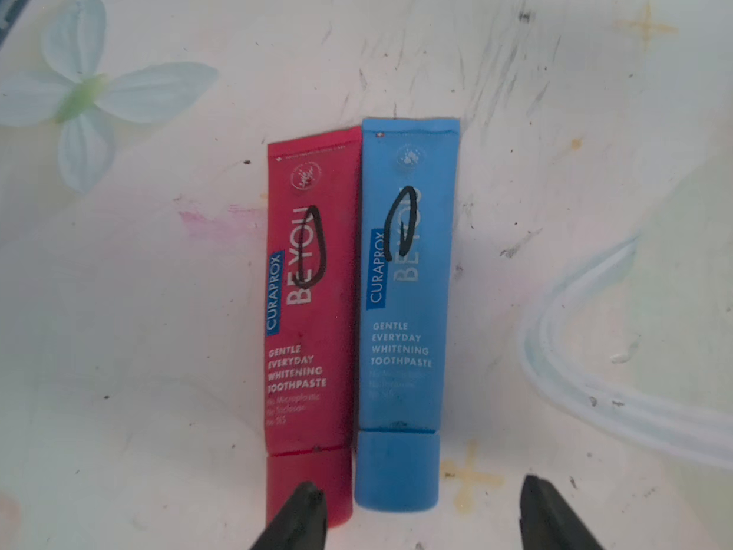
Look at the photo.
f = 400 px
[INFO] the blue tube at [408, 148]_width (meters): 0.033
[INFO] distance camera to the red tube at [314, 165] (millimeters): 178
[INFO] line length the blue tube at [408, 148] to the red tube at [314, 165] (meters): 0.043
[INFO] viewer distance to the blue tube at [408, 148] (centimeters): 17.2
